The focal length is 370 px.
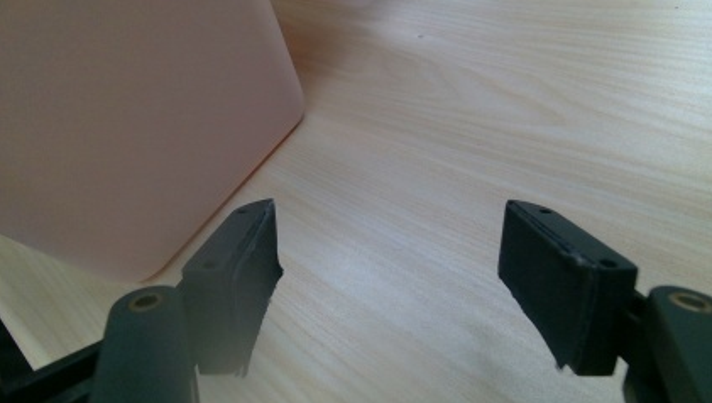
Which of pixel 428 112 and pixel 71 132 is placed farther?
pixel 428 112

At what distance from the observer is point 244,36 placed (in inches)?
6.33

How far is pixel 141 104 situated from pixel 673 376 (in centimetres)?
16.5

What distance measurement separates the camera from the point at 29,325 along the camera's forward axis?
185mm

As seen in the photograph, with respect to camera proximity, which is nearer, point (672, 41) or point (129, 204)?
point (129, 204)

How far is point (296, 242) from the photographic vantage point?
0.18 metres

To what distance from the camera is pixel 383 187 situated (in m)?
0.18

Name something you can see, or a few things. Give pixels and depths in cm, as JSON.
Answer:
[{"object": "pink box wall", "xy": [124, 126], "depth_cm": 13.7}]

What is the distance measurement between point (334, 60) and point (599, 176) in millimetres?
172

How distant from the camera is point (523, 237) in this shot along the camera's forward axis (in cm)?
8.8

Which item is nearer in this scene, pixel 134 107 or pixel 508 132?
pixel 134 107

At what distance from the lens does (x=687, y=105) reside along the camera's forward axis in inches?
6.76

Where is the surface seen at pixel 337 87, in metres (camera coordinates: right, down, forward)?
(-0.012, -0.072, 0.232)

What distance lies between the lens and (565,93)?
191mm

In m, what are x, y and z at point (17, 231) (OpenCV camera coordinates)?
(-0.117, 0.010, 0.127)

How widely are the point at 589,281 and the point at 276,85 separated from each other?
16.6 cm

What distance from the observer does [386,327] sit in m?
0.15
